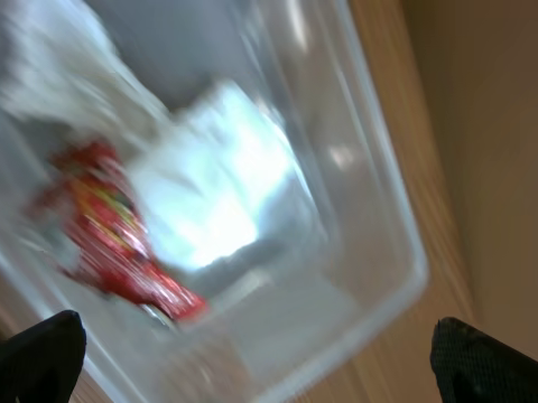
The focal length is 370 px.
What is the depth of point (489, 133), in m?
0.296
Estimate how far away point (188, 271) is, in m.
0.278
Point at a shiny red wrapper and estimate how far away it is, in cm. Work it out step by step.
Pixel: (116, 266)
Edge pixels: (56, 157), (143, 304)
Span in pixels = √((143 − 56)² + (304 − 157)²) = 171 px
Real span ≈ 10.0 cm
Distance = focal length × real span / span in pixels = 370 × 10.0 / 171 = 21.6 cm
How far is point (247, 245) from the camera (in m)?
0.292
